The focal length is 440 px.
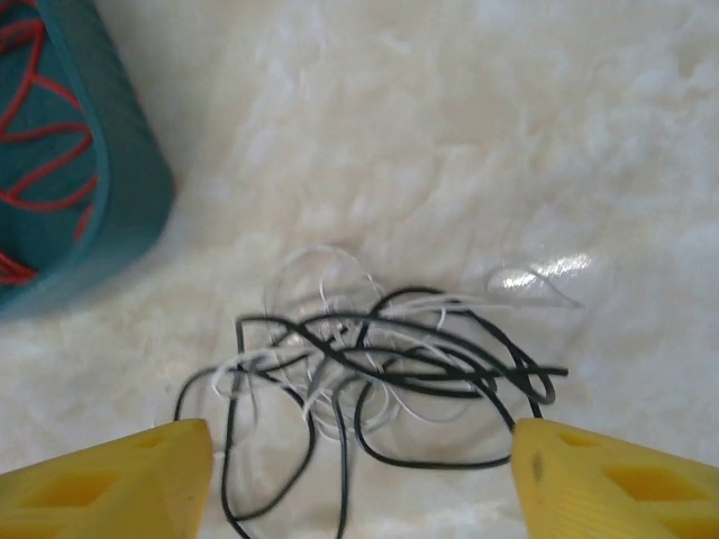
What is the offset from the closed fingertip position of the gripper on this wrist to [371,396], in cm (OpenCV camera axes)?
(0.5, 2.7, 13.2)

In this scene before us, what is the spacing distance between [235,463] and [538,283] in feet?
0.605

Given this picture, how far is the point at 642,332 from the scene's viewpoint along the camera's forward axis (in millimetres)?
201

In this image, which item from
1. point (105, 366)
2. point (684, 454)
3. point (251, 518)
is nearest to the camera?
point (684, 454)

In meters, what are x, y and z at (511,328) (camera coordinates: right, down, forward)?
(0.073, 0.026, 0.212)

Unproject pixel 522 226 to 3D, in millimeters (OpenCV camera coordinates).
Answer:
(78, -23, 211)

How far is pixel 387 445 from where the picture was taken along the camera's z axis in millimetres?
224

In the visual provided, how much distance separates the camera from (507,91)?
213 millimetres

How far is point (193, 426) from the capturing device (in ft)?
0.278

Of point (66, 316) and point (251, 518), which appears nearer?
point (251, 518)

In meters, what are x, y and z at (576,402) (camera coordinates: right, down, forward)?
(0.102, 0.060, 0.206)

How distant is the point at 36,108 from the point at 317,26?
0.175m

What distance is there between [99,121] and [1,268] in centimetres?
14.0

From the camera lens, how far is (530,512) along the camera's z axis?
0.086 metres

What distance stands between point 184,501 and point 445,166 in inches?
7.22

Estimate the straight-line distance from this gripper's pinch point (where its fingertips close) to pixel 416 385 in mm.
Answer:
128

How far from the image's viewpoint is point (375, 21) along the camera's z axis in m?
0.225

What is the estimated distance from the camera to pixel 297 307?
23.3 centimetres

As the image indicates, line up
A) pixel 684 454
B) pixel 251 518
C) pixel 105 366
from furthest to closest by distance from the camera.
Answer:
pixel 105 366 > pixel 251 518 > pixel 684 454

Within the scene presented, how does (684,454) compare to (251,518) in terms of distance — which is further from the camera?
(251,518)

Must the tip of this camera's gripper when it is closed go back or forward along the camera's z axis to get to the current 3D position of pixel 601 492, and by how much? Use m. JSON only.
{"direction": "back", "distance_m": 0.030}

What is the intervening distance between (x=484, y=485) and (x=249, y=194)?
19.1 centimetres

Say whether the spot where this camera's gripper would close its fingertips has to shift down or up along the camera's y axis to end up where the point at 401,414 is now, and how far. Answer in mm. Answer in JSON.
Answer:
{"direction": "down", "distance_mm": 36}

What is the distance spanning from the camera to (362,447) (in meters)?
0.224

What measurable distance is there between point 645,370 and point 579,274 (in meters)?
0.052

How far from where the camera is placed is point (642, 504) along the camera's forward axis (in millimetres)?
60

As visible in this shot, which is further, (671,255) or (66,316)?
(66,316)
